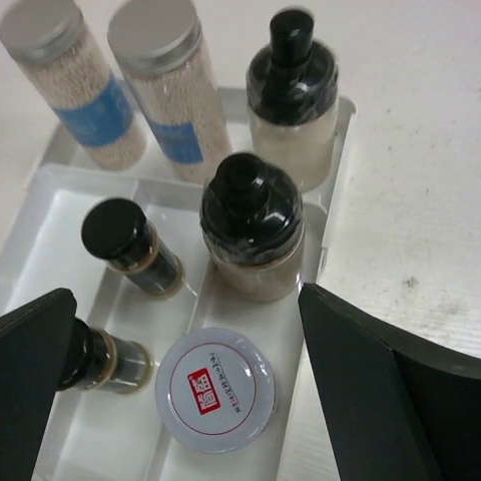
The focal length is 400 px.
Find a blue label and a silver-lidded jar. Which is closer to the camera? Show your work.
Blue label: at (95, 124), depth ≈ 32.7 cm
Silver-lidded jar: at (155, 40), depth ≈ 23.0 cm
Depths: 23.0 < 32.7
Closer: silver-lidded jar
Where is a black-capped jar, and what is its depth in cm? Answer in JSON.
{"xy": [118, 234], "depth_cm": 23.6}
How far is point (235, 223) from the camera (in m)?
0.209
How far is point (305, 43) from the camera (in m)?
0.224
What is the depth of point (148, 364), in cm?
29.9
